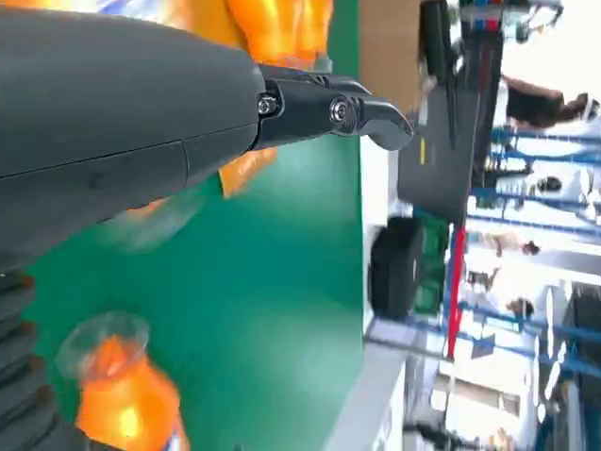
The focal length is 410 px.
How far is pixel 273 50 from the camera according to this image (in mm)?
412

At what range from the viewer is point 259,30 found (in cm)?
40.0

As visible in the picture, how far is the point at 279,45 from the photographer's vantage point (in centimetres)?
41.1

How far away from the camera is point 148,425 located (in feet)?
1.002

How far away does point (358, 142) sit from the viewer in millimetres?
843

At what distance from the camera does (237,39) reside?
16.93 inches

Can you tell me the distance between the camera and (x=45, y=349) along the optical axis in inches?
11.56
